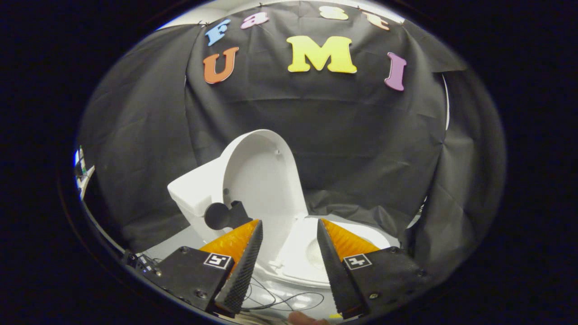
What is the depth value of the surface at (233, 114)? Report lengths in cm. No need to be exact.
86 centimetres.

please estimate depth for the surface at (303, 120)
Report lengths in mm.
784 millimetres.

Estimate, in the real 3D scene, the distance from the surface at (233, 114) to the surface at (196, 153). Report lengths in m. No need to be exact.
0.48 metres.

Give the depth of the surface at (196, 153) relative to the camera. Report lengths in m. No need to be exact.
0.97 metres.

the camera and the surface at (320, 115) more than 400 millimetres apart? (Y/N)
Y.

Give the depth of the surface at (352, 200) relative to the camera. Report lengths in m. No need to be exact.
0.95 metres.

